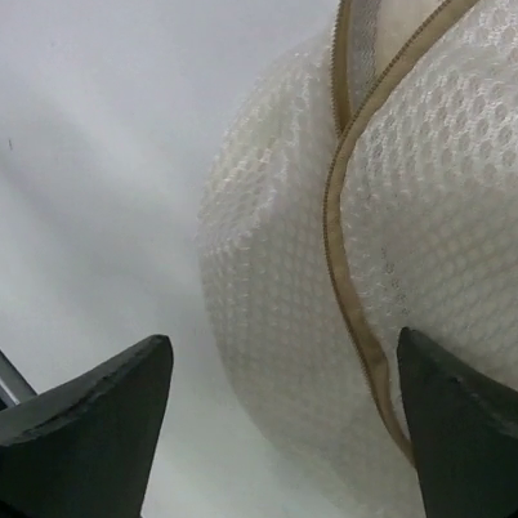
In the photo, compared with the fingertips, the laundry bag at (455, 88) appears higher.
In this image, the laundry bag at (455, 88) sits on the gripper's right.
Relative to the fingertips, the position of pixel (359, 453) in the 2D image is lower.
